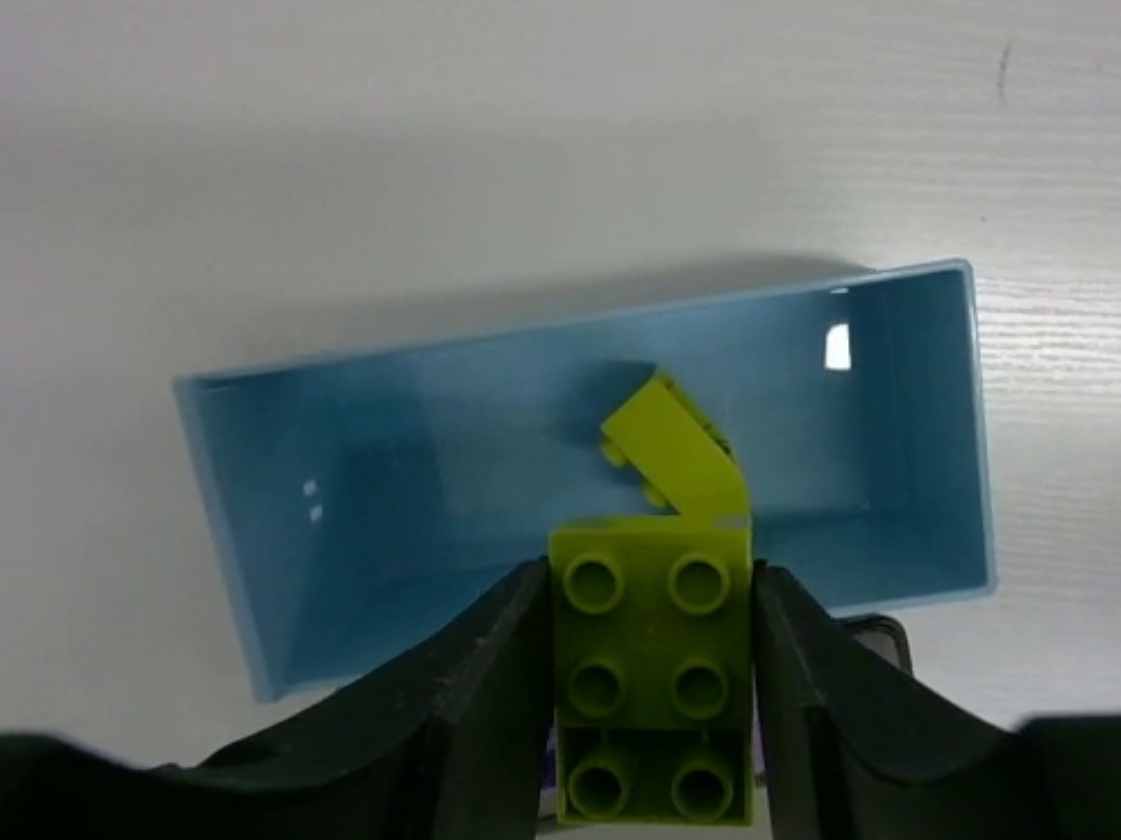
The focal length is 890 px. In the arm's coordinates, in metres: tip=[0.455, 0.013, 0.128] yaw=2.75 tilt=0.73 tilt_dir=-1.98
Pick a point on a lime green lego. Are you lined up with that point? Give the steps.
Lime green lego: pixel (663, 434)
Spot straight below the gripper: (653, 579)
Offset right in the picture ≈ 0.001 m
Offset up in the picture ≈ 0.017 m
Picture right, in the arm's axes = (cos(yaw), sin(yaw)) = (cos(2.75), sin(2.75)) = (-0.924, 0.382)
Picture up, in the arm's axes = (-sin(yaw), cos(yaw)) = (-0.382, -0.924)
Move = offset right × picture right + offset up × picture up = 0.001 × (-0.924, 0.382) + 0.017 × (-0.382, -0.924) = (-0.007, -0.015) m
New position = tip + move = (0.455, 0.013) + (-0.007, -0.015) = (0.448, -0.002) m
Length of the move = √((-0.007)² + (-0.015)²) = 0.017 m
Lined up (within 0.02 m)? 0.017 < 0.02, so yes
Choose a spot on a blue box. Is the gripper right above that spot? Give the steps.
Blue box: pixel (375, 484)
Spot straight below the gripper: (653, 579)
Offset right in the picture ≈ -0.084 m
Offset up in the picture ≈ 0.000 m
Picture right, in the arm's axes = (cos(yaw), sin(yaw)) = (cos(2.75), sin(2.75)) = (-0.924, 0.382)
Picture up, in the arm's axes = (-sin(yaw), cos(yaw)) = (-0.382, -0.924)
Move = offset right × picture right + offset up × picture up = -0.084 × (-0.924, 0.382) + 0.000 × (-0.382, -0.924) = (0.078, -0.032) m
New position = tip + move = (0.455, 0.013) + (0.078, -0.032) = (0.533, -0.019) m
Length of the move = √(0.078² + (-0.032)²) = 0.084 m
Lined up (within 0.02 m)? 0.084 ≥ 0.02, so no
